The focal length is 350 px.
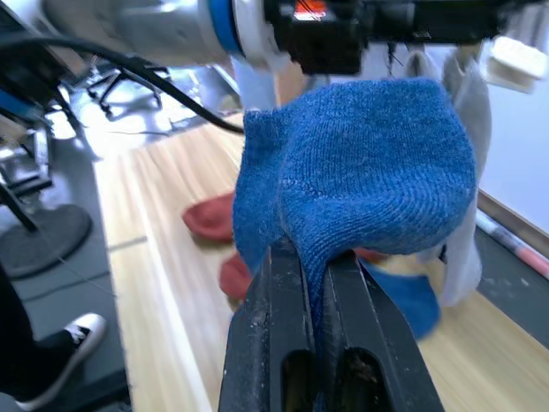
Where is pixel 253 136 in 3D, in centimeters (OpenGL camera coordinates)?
(-0.7, 2.5, -12.2)

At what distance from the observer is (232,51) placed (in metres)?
0.206

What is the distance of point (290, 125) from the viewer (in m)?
0.112

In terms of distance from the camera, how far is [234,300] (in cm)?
32.8

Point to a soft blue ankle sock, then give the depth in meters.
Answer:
[370, 171], 0.095 meters

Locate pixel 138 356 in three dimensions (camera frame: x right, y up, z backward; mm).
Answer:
(-117, -130, -296)

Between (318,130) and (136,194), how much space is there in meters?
0.425

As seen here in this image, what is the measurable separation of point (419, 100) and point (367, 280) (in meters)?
0.057

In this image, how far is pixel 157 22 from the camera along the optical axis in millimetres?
202

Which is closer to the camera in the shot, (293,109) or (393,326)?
(393,326)

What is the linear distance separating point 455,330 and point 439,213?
25.7cm

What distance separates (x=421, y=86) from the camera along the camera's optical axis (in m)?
0.100

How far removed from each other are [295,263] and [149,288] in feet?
1.026

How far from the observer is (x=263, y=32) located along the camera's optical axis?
0.185m

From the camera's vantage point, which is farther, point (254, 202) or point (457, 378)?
point (457, 378)

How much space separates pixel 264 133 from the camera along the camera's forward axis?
0.393ft

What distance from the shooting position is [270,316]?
0.209 feet

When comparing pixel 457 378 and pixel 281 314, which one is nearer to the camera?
pixel 281 314
